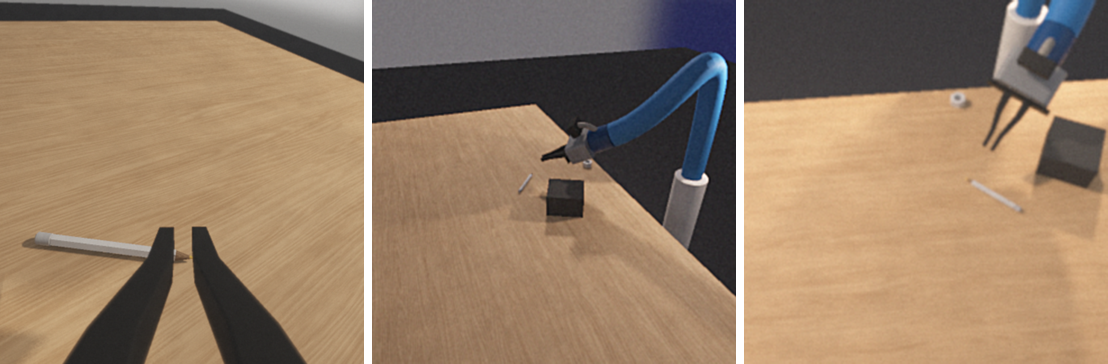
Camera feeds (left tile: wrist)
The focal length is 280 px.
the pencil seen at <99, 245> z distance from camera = 185 mm
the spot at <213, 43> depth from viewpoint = 619 mm
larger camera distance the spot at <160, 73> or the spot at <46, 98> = the spot at <160, 73>
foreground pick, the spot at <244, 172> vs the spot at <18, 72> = the spot at <244, 172>
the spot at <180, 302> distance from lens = 171 mm
